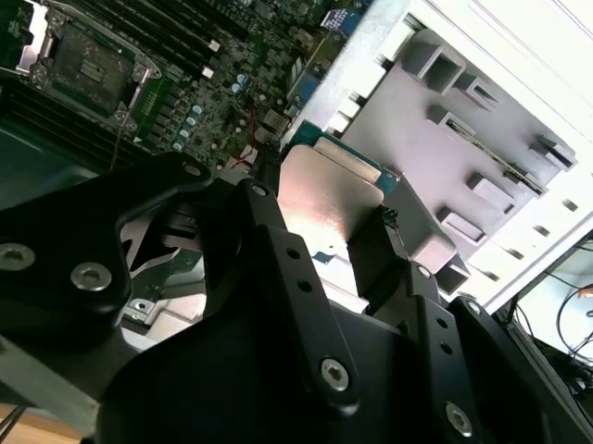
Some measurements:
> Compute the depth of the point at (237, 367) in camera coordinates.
6.4 centimetres
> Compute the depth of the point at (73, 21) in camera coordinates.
29.7 centimetres
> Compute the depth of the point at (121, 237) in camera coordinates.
8.1 centimetres
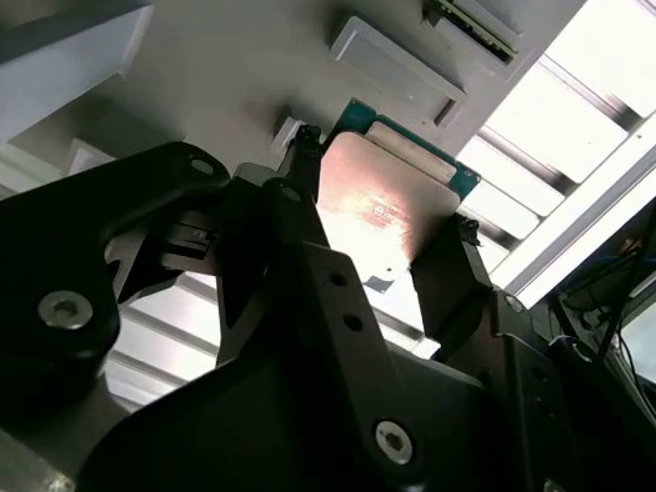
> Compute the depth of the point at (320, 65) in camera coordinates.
20.5 centimetres
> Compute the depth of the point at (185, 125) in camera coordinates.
22.2 centimetres
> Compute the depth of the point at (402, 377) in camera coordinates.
8.2 centimetres
